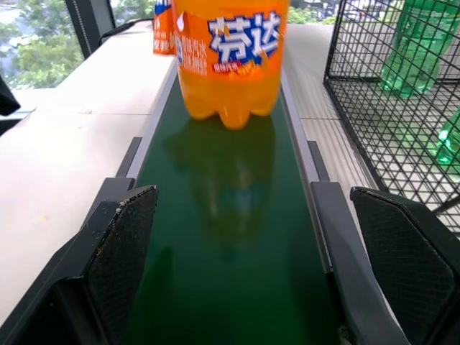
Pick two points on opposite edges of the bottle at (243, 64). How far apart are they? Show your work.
Physical size ≈ 6.0 cm
Opposite edges: (178, 64), (280, 64)
Size in pixels = 280 - 178 = 102 px
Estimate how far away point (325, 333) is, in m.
0.091
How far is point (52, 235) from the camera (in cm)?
19.9
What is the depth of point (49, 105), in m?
0.339
